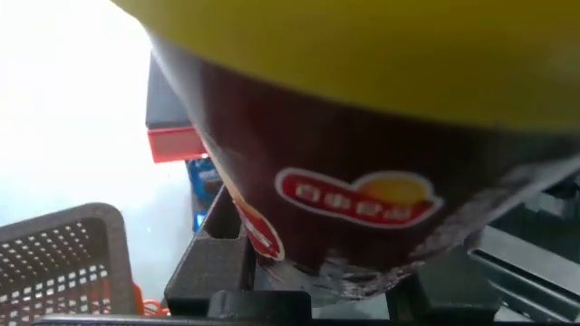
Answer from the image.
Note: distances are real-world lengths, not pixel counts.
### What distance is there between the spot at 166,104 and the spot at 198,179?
It's about 0.381 m.

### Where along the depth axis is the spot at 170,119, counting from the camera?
Estimated at 0.336 m.

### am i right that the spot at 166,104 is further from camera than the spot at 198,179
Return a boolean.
false

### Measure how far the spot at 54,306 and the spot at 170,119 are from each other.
Looks like 0.248 m.

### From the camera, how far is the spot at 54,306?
Close to 0.328 m.

